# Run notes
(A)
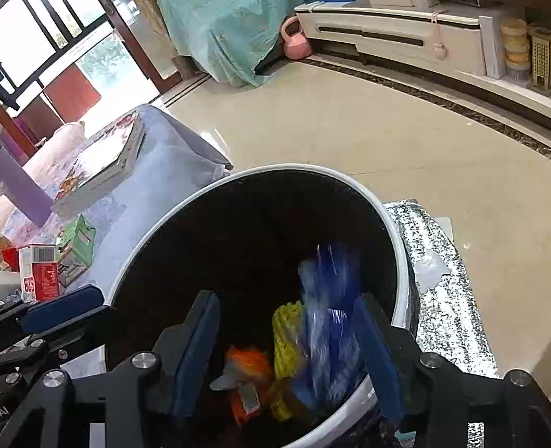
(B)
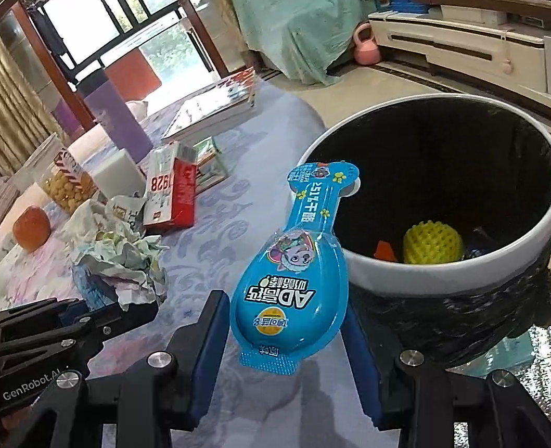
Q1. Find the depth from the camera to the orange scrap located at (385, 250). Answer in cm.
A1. About 27.9 cm.

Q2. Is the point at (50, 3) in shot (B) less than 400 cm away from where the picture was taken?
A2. Yes.

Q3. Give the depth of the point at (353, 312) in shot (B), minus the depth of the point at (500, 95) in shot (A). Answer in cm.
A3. -65.4 cm.

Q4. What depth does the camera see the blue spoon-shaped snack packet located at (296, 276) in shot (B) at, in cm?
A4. About 10.9 cm.

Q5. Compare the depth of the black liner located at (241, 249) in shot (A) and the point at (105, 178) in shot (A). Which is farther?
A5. The point at (105, 178) in shot (A).

